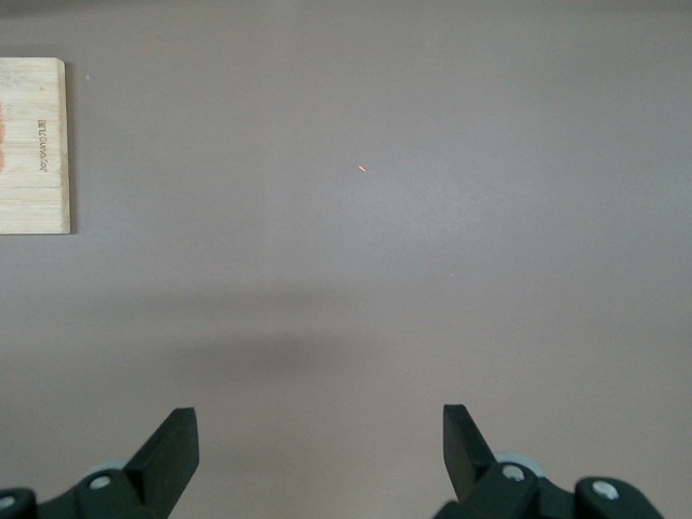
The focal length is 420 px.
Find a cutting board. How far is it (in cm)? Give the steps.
Pixel: (35, 186)
Endpoints: (35, 58), (35, 233)
Size in pixels = 233 - 58 = 175 px
Real size ≈ 23.5 cm
Distance from the camera = focal length × real size / size in pixels = 420 × 23.5 / 175 = 56.4 cm
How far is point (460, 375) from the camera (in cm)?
59.3
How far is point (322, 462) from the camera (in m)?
0.60
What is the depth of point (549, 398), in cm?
59.4
